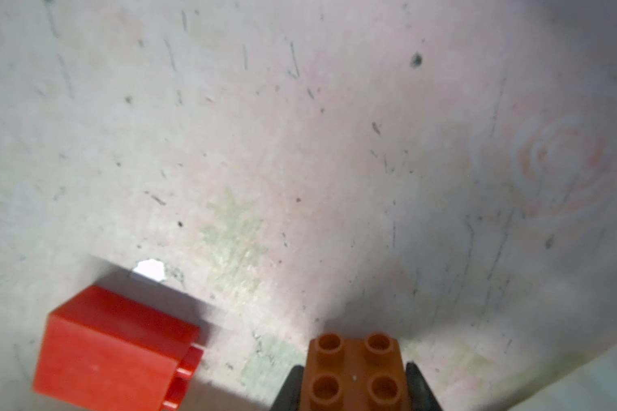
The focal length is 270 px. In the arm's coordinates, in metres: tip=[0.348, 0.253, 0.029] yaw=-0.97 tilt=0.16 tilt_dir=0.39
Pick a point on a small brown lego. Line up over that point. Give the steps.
Small brown lego: at (357, 382)
Going straight down, the gripper lands at: (345, 346)
Error right in the image ≈ 0.003 m
Error up in the image ≈ 0.009 m, ignoring height (the point only appears below the landing spot because of the viewpoint)
Image right, in the arm's axes = (cos(yaw), sin(yaw)) = (cos(-0.97), sin(-0.97)) = (0.565, -0.825)
Image up, in the arm's axes = (-sin(yaw), cos(yaw)) = (0.825, 0.565)
Move = error right × image right + error up × image up = 0.003 × (0.565, -0.825) + 0.009 × (0.825, 0.565) = (0.009, 0.003) m
Target = tip + move = (0.348, 0.253) + (0.009, 0.003) = (0.357, 0.256) m
Length of the move = √(0.009² + 0.003²) = 0.009 m
Lined up before moving (within 0.02 m)? 0.009 < 0.02, so yes
